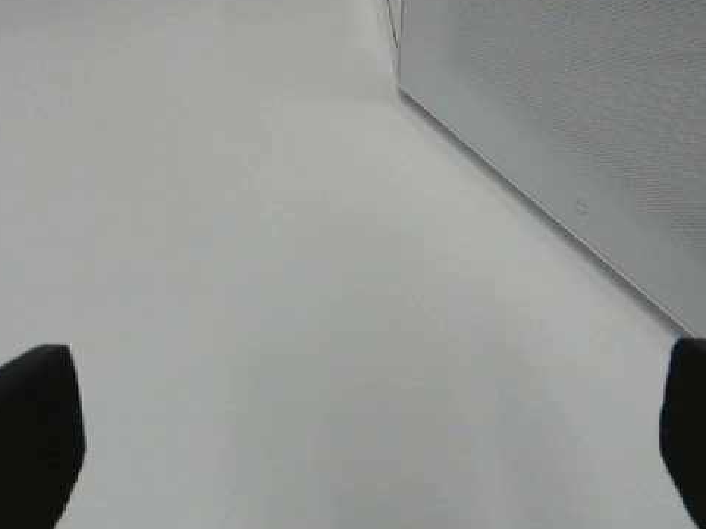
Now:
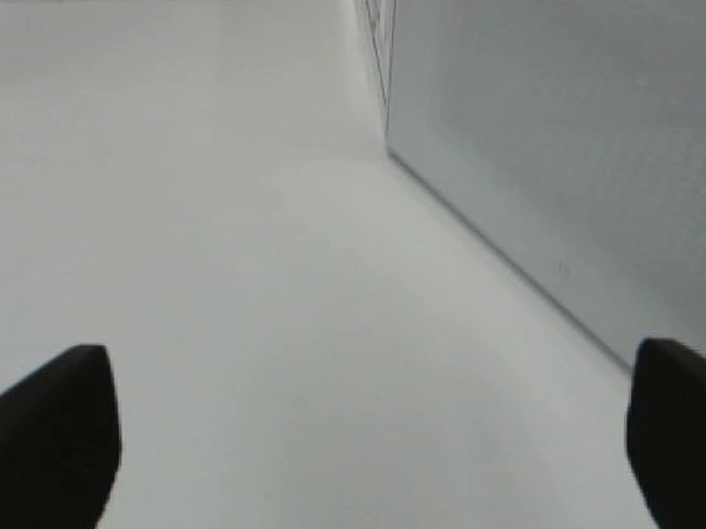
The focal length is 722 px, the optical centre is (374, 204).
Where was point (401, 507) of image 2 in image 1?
[417, 447]
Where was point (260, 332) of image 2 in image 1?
[274, 278]
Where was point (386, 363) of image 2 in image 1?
[401, 308]
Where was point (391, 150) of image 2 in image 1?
[403, 91]
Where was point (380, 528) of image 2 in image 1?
[397, 467]
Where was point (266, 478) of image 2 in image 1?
[283, 419]
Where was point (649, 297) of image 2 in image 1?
[669, 239]
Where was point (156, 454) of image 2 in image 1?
[173, 397]
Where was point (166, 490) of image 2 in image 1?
[184, 431]
